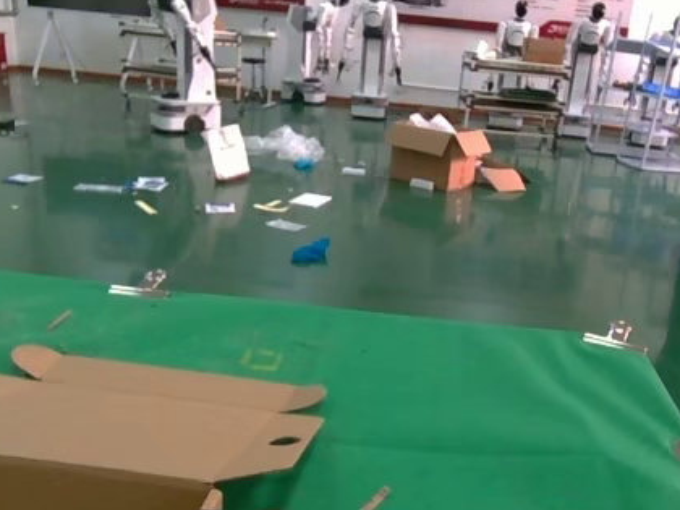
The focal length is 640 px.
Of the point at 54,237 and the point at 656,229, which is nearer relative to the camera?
the point at 54,237

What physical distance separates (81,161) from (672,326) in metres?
3.81

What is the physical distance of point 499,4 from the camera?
588.6 cm

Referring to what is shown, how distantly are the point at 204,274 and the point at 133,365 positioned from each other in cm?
218.4

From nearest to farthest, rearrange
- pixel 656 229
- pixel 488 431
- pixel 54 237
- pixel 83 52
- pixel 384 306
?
pixel 488 431 < pixel 384 306 < pixel 54 237 < pixel 656 229 < pixel 83 52

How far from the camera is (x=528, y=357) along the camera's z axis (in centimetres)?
71.2

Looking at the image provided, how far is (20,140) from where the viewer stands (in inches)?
193.00

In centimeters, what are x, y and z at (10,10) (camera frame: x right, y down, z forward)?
(-331.9, -248.2, 681.2)

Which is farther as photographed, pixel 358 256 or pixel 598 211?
pixel 598 211

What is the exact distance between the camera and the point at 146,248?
3.06 m

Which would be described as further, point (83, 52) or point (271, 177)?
point (83, 52)

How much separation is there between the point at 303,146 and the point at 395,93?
1.79m

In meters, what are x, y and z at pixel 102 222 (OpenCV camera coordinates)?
(-1.190, -0.164, 3.360)

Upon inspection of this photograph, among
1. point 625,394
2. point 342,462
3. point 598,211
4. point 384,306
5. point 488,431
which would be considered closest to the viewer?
point 342,462

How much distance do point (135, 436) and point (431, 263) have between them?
8.764 feet

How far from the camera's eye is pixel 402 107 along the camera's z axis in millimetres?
6421

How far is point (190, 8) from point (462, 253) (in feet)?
10.44

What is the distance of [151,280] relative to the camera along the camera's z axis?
862 millimetres

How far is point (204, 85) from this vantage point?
18.162 ft

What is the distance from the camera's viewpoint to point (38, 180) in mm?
3959

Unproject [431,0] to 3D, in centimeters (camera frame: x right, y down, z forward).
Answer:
(88.2, -244.6, 603.8)

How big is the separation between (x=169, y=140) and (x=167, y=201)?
1.66 metres

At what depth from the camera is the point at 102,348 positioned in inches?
27.11
